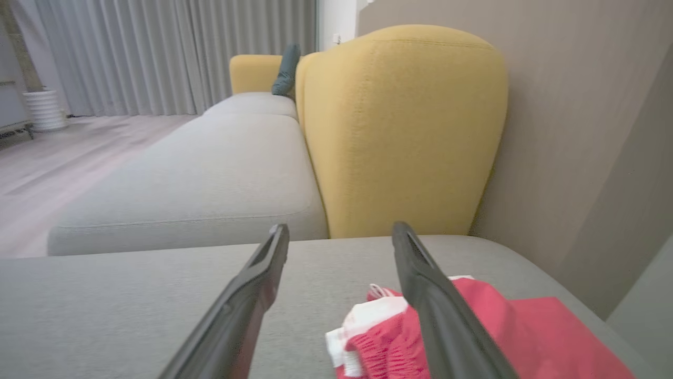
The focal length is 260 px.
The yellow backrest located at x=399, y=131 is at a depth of 424 mm.
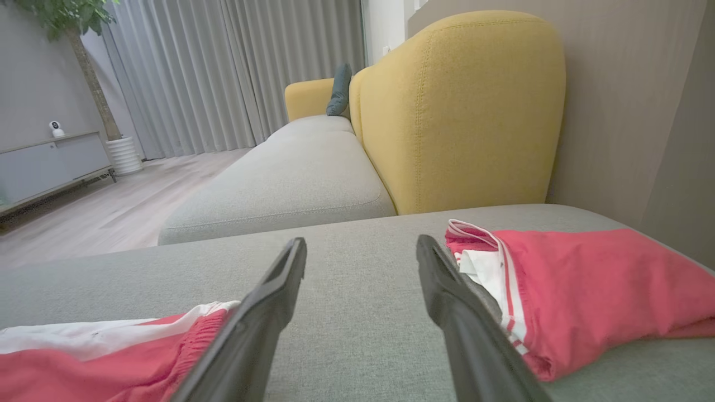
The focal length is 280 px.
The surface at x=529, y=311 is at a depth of 205 mm.
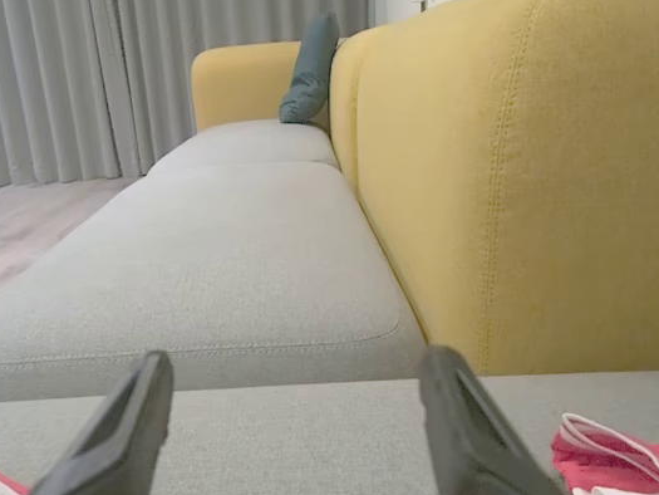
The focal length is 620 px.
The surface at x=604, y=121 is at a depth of 524 mm.
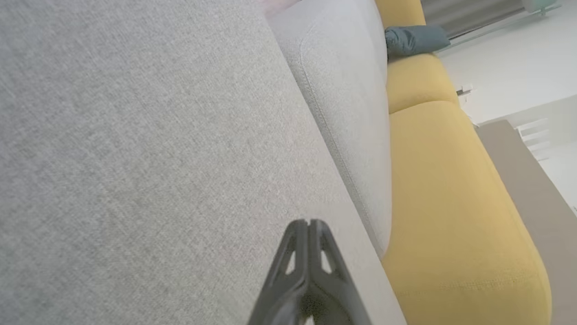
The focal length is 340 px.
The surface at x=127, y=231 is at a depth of 152 mm.
